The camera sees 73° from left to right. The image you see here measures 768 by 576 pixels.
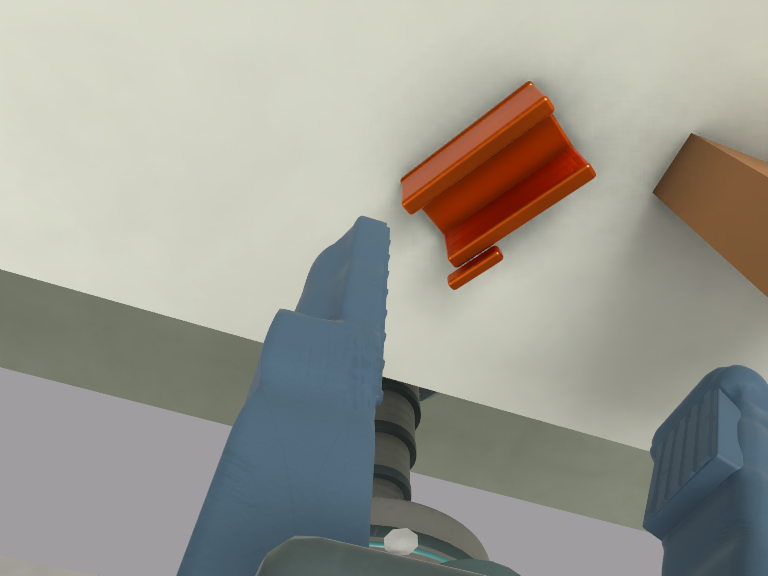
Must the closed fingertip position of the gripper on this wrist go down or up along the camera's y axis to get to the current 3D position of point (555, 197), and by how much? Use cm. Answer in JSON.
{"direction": "up", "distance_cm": 3.4}

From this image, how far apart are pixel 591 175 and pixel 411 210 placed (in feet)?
0.248

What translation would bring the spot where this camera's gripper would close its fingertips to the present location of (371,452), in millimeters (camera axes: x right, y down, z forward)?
(1, 28, -78)

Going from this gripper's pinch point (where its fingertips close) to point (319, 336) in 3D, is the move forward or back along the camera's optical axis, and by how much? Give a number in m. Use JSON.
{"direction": "back", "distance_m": 0.061}

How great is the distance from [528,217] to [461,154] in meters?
0.040

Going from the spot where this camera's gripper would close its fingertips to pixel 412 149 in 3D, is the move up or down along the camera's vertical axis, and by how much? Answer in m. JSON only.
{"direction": "up", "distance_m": 0.060}

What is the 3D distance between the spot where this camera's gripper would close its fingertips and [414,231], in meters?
0.116

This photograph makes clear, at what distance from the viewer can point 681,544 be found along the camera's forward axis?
0.109 metres

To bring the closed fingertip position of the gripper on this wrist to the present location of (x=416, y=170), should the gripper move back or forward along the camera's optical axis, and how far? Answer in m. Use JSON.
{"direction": "forward", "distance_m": 0.090}

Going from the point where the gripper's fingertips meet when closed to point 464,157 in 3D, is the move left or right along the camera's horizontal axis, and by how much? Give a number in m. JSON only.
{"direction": "right", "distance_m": 0.035}

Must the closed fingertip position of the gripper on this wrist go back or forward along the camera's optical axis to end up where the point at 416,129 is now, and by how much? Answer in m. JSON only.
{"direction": "forward", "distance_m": 0.085}

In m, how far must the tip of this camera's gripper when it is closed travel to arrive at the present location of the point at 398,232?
0.115

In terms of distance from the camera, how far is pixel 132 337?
1.479 metres

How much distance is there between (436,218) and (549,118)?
0.067 meters

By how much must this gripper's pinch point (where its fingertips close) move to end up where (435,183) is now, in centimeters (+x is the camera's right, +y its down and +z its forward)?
(2.4, -3.9, 6.7)

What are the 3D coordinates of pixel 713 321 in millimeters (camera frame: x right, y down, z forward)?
(182, 18, 286)

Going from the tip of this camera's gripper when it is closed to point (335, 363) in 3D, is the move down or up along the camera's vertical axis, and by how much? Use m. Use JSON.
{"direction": "down", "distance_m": 0.017}

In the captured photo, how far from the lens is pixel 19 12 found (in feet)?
0.707

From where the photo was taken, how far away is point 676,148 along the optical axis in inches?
9.31

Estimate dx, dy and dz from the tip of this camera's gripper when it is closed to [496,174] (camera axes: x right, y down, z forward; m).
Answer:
(0.055, -0.048, 0.090)
